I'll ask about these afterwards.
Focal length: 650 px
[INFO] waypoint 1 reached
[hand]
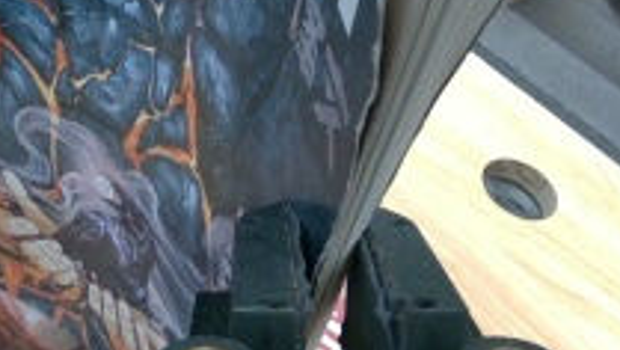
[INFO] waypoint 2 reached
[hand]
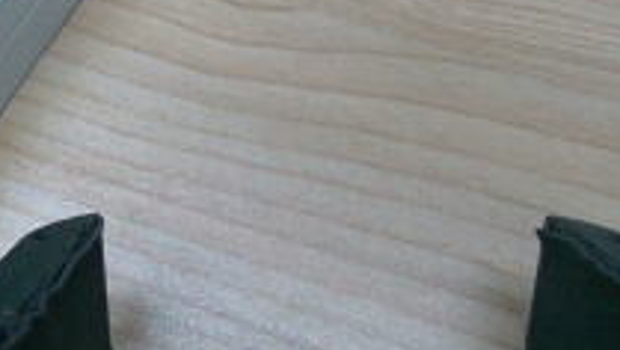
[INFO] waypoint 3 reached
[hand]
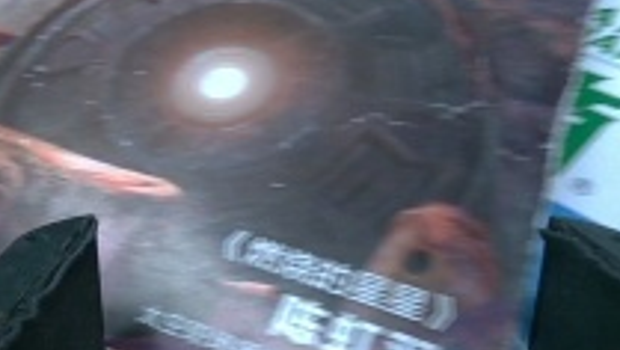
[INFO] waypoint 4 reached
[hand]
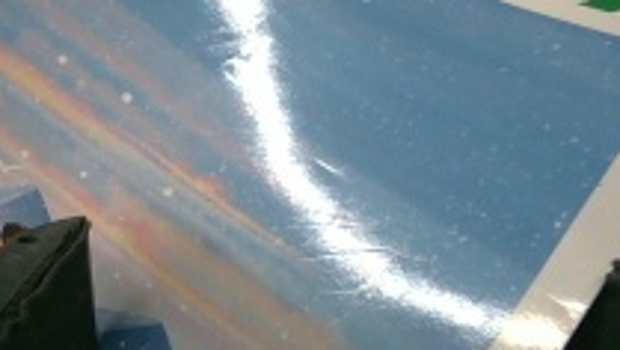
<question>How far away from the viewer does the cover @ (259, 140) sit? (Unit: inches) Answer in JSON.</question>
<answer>{"estimate_in": 3.7}</answer>
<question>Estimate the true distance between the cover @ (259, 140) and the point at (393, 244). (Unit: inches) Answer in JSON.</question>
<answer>{"estimate_in": 1.0}</answer>
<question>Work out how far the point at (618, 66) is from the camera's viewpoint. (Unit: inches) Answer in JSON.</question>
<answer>{"estimate_in": 3.4}</answer>
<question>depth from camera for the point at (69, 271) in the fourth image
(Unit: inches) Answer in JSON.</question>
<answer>{"estimate_in": 3.1}</answer>
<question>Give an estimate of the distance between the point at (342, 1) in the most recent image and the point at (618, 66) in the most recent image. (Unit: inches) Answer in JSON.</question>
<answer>{"estimate_in": 1.6}</answer>
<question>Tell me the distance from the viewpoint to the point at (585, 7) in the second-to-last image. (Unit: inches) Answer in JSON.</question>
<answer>{"estimate_in": 5.4}</answer>
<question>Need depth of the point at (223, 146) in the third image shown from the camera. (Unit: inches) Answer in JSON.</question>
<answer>{"estimate_in": 4.9}</answer>
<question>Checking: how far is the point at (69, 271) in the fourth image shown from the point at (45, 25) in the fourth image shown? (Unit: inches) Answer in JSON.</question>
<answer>{"estimate_in": 2.1}</answer>
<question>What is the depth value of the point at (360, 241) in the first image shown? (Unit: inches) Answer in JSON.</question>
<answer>{"estimate_in": 3.8}</answer>
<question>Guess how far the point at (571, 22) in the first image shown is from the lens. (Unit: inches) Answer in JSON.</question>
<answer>{"estimate_in": 68.7}</answer>
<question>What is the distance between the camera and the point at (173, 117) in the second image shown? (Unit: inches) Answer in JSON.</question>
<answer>{"estimate_in": 4.8}</answer>
